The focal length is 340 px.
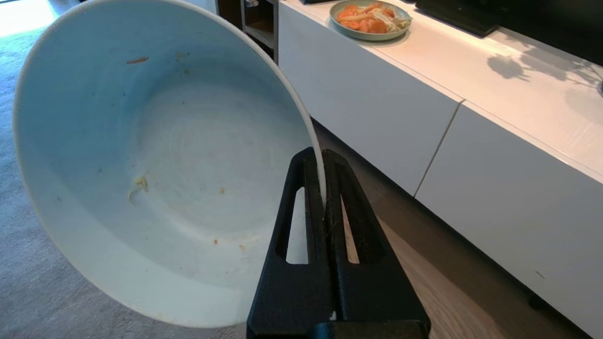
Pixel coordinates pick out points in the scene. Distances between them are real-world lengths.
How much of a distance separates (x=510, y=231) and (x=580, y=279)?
0.436ft

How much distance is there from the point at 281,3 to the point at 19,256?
0.953m

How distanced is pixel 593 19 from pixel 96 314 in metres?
1.299

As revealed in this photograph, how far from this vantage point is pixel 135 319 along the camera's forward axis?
0.739 meters

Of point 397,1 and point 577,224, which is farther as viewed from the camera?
point 397,1

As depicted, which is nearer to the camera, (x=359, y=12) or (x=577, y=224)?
(x=577, y=224)

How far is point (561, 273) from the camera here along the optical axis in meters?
0.651

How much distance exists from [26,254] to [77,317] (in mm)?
239

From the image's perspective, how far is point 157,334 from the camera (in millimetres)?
724

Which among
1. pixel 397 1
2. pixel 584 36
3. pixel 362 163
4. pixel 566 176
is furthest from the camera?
pixel 362 163

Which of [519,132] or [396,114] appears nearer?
[519,132]

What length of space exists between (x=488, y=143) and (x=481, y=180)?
0.090m

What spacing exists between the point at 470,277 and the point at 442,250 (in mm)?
91

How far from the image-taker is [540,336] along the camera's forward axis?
78.3 cm

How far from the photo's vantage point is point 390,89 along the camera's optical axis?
77.8 cm

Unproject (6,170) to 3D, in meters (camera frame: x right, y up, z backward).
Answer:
(-0.910, -0.001, -0.999)

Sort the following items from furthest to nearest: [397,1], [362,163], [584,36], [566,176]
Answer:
1. [362,163]
2. [397,1]
3. [584,36]
4. [566,176]

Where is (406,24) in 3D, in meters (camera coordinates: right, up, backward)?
(0.245, 0.341, -0.796)

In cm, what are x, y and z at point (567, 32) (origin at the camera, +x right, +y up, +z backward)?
(62.8, 32.4, -80.6)

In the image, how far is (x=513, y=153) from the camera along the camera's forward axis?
61.9 cm

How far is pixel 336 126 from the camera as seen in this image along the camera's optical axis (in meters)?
1.017

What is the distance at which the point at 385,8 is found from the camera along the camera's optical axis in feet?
2.776

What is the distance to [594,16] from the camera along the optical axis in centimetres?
76.2
